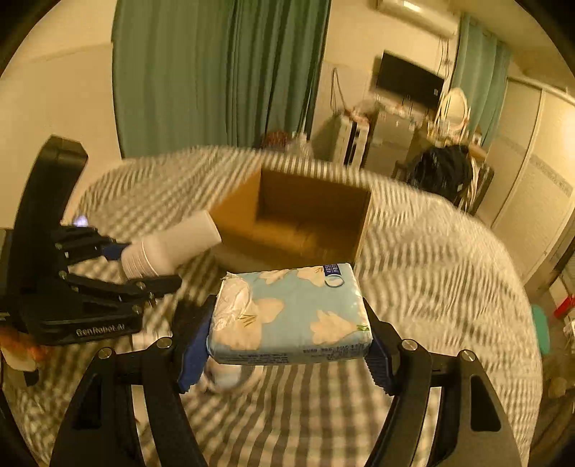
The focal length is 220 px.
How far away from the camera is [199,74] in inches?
47.61

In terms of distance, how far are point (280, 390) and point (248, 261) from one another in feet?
0.595

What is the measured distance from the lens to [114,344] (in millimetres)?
195

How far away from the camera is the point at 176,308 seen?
0.258 m

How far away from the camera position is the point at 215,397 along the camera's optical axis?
0.199 metres

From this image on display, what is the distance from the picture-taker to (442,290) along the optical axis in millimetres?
304

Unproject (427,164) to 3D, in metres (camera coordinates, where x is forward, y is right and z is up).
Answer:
(1.175, 0.917, 0.500)

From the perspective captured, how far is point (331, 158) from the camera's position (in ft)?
6.318

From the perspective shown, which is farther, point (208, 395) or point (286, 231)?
point (286, 231)

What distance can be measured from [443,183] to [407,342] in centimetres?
146.3

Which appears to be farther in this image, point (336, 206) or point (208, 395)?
point (336, 206)

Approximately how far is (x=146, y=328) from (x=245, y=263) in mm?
175

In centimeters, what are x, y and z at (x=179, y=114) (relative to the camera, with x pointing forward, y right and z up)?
(116.3, -70.5, 83.9)

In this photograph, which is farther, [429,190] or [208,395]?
[429,190]

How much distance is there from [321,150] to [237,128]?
3.079 ft

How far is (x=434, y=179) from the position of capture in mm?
1160

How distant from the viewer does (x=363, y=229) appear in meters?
0.280
